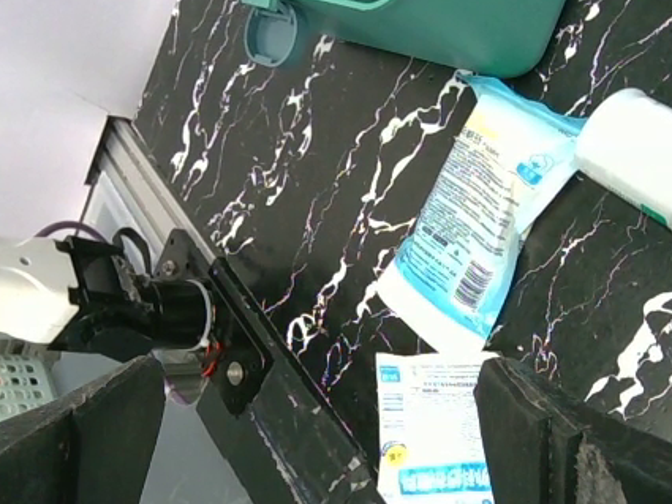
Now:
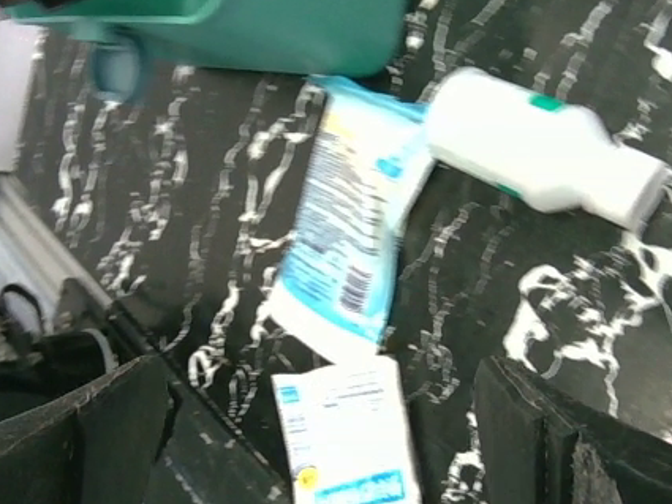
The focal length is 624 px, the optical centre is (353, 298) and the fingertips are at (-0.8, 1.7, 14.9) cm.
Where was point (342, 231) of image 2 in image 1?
[469, 227]
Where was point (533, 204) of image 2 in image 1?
out of view
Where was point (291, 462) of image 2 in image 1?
[382, 437]
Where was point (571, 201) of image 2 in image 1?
out of view
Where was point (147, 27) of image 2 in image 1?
[314, 3]
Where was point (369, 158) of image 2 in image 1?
[509, 161]
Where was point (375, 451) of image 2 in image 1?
[470, 441]
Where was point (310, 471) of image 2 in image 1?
[400, 449]
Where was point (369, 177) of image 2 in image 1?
[506, 180]
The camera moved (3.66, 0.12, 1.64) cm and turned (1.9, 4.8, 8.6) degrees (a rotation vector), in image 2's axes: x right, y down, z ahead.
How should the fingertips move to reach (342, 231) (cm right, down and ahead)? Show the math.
In image 1: (469, 227)
Lens distortion: small
Corrected for the turn = (469, 227) rotated by (-1.9, -4.8, -8.6) degrees = (405, 236)
Disparity in x = 405 - 342 = 63 px
Pixels from centre = 405 - 353 = 52 px
Depth = (focal length * move right - pixels from centre * move ahead) / disparity = (624 * 3.66 - 52 * 1.64) / 63 = (2283.84 - 85.28) / 63 = 2198.56 / 63 = 34.9 cm
Right of the camera = (x - centre x) * depth / focal length = (342 - 353) * 34.9 / 624 = -0.6 cm
Down from the camera = (y - centre y) * depth / focal length = (231 - 298) * 34.9 / 624 = -3.7 cm
From the fingertips = (right, down, depth) - fingertips = (-0.6, -3.7, 34.9) - (-0.8, 1.7, 14.9) = (0.2, -5.4, 20.0) cm
Between the fingers? no
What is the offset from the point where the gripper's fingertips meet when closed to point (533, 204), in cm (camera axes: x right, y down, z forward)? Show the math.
In image 1: out of view, so can't triangulate
Depth by eye ≈ 26.4 cm
Right of the camera = (x - centre x) * depth / focal length = (533 - 353) * 26.4 / 624 = 7.6 cm
Down from the camera = (y - centre y) * depth / focal length = (204 - 298) * 26.4 / 624 = -4.0 cm
From the fingertips = (right, down, depth) - fingertips = (7.6, -4.0, 26.4) - (-0.8, 1.7, 14.9) = (8.4, -5.7, 11.5) cm
Between the fingers? no
